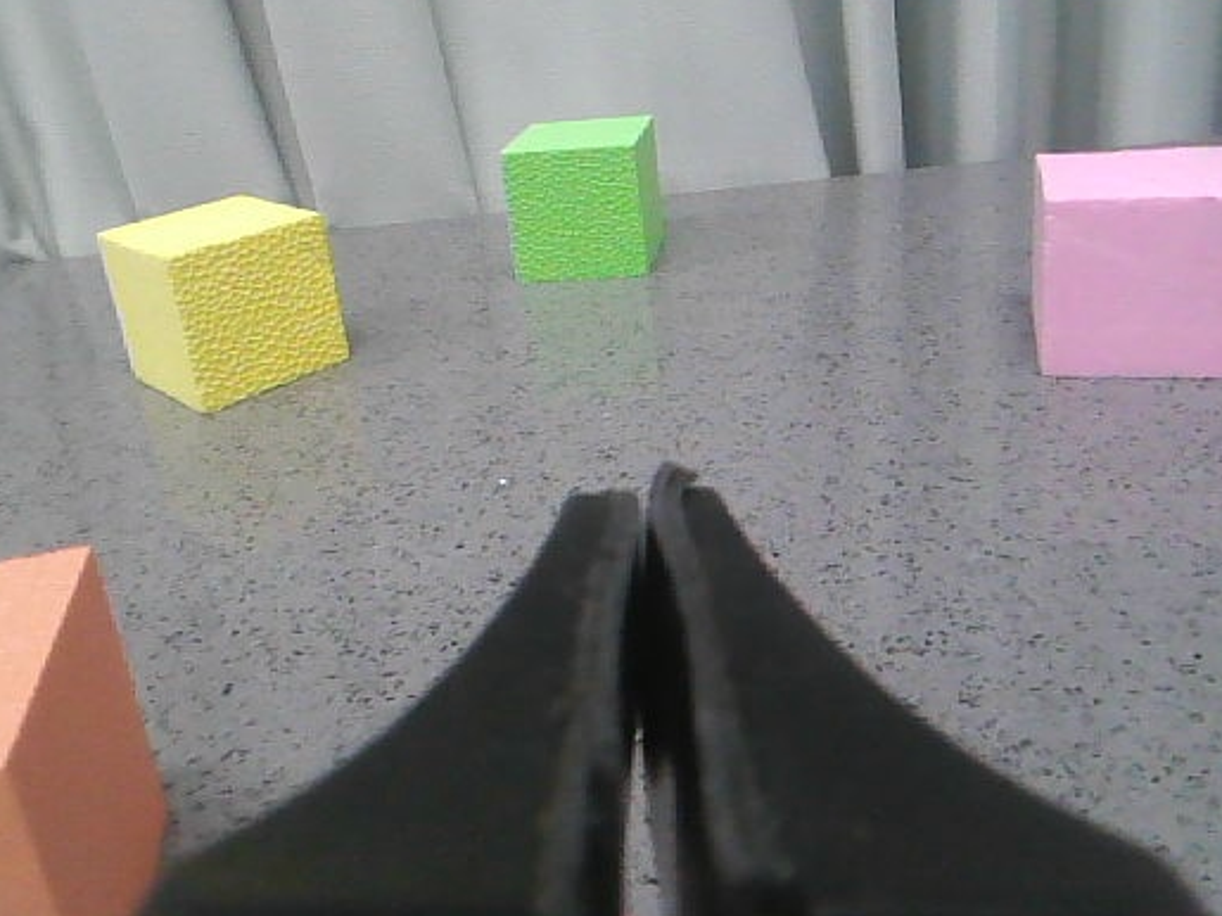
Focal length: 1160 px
How broad is the yellow cube near (224,288)? Tell me briefly.
Close to 3.3in.
Who's farther from the camera here, the yellow cube near (224,288) or the orange cube near (24,810)? Tell me briefly.
The yellow cube is the farther one.
Next, the distance between the orange cube near (24,810) and the yellow cube near (224,288). Tell me briefly.
That's roughly 10.6in.
